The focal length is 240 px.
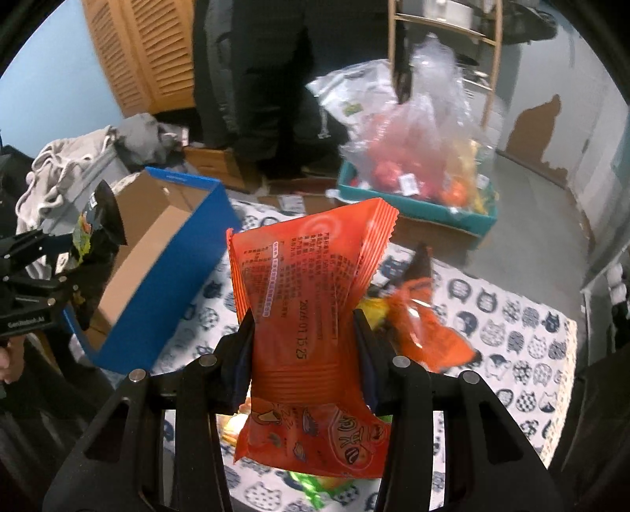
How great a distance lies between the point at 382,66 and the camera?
0.433 meters

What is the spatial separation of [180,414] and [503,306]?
1.283 ft

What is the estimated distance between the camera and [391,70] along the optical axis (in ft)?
1.460

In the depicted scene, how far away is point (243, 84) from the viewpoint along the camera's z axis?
0.431m

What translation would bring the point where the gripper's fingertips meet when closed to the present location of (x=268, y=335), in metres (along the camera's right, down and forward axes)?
(-0.017, -0.002, -0.029)

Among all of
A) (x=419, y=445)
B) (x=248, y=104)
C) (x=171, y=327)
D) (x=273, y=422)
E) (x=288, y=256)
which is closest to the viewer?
(x=419, y=445)

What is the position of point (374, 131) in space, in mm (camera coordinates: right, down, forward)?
(117, -210, 363)

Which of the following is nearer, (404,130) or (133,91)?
(404,130)

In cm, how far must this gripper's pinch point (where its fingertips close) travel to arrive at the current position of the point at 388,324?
15.4

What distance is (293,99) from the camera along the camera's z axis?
518 millimetres

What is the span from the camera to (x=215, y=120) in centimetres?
60.0

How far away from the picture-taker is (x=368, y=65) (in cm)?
42.5

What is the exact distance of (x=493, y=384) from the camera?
0.224 meters

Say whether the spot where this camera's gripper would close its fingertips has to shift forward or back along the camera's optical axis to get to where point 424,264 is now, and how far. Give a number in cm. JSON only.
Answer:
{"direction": "forward", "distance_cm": 12.5}

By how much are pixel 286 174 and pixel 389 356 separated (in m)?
0.867

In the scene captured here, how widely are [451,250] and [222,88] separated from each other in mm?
699

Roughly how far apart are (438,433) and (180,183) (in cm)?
51.8

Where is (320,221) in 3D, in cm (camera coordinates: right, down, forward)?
(0.8, -1.8, 12.5)

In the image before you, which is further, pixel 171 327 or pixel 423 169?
pixel 423 169

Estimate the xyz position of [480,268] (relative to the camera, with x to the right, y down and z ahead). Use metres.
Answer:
(0.638, 0.050, 0.715)

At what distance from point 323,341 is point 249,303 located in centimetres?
3.9

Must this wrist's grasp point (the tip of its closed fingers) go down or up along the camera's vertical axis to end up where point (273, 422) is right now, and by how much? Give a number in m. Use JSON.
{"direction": "down", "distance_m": 0.036}

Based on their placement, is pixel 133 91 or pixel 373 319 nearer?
pixel 373 319

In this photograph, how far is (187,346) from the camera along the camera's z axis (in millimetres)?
293

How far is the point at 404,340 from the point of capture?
23.1 centimetres

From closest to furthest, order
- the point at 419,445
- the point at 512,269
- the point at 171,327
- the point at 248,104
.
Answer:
the point at 419,445, the point at 171,327, the point at 248,104, the point at 512,269
